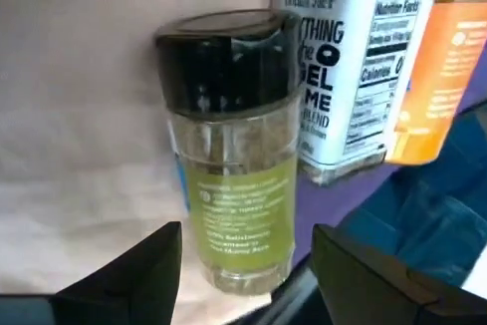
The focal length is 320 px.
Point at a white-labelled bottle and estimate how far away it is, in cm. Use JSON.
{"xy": [342, 90], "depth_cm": 10.8}
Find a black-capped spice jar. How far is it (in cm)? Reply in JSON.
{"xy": [231, 150], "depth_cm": 9.9}
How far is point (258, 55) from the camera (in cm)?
8.5
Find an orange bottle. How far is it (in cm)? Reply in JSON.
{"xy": [441, 81], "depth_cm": 12.9}
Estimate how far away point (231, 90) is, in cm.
8.9
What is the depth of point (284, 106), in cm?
9.8
